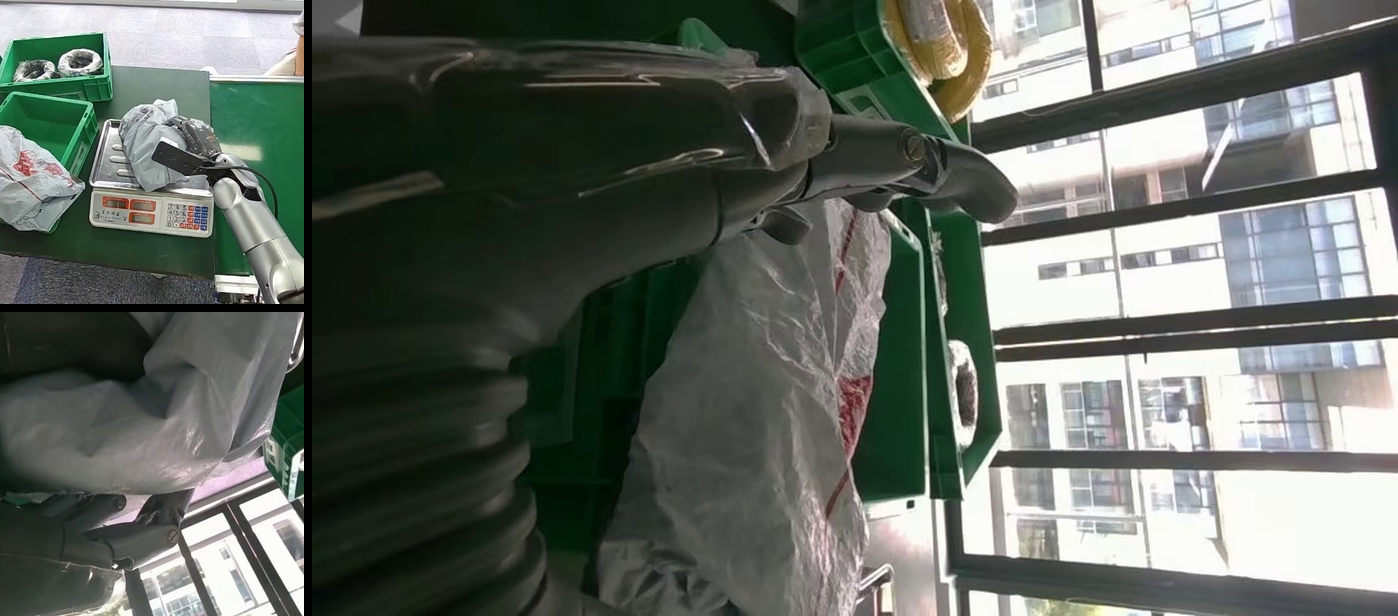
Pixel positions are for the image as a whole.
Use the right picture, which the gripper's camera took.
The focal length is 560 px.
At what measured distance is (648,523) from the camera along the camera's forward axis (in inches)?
7.18

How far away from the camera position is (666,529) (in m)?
0.181

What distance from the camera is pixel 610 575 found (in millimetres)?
180
